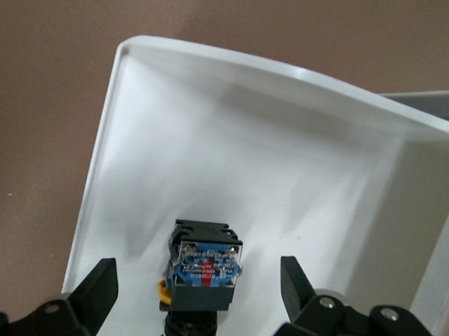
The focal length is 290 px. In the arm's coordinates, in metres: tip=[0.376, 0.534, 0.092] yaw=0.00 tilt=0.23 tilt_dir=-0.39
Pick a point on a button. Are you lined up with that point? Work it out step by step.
Button: pixel (203, 266)
Spot straight below the gripper: (198, 262)
Gap right in the picture ≈ 0.001 m
Gap up in the picture ≈ 0.004 m
Picture right, in the arm's axes = (cos(yaw), sin(yaw)) = (cos(0.00), sin(0.00)) = (1.000, 0.000)
Picture up, in the arm's axes = (-sin(yaw), cos(yaw)) = (0.000, 1.000)
Move = gap right × picture right + gap up × picture up = 0.001 × (1.000, 0.000) + 0.004 × (0.000, 1.000) = (0.001, 0.004) m
New position = tip + move = (0.376, 0.534) + (0.001, 0.004) = (0.377, 0.538) m
Length of the move = √(0.001² + 0.004²) = 0.004 m
Lined up (within 0.02 m)? 0.004 < 0.02, so yes
